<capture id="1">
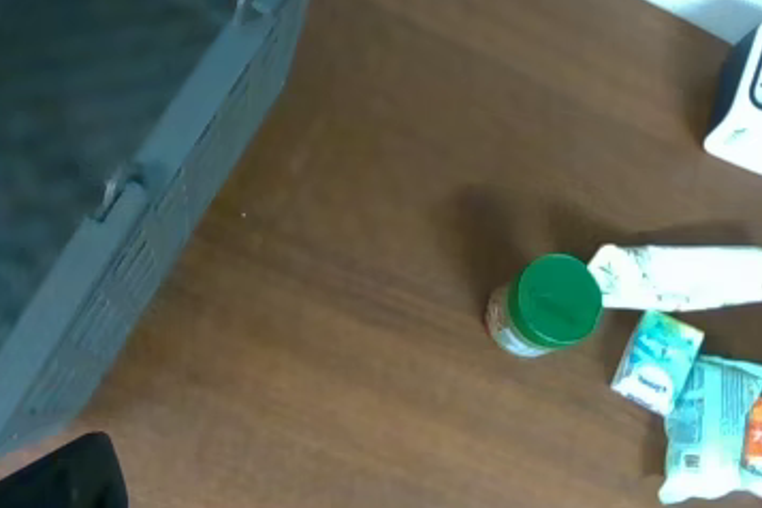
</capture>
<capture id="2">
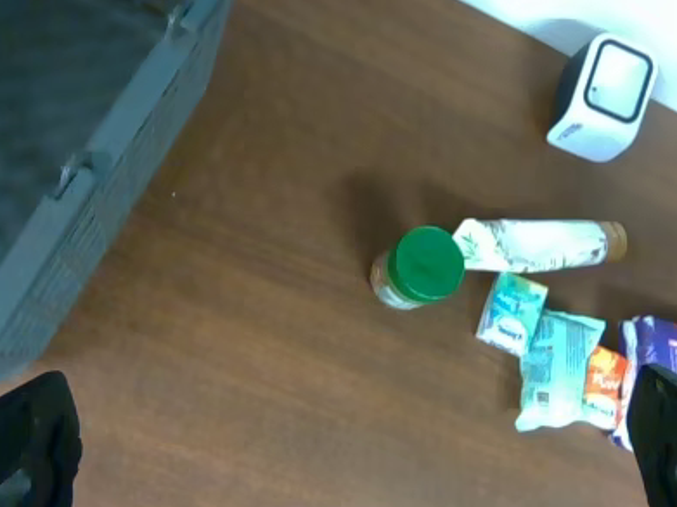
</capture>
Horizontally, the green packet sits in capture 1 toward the right.
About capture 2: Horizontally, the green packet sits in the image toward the right.
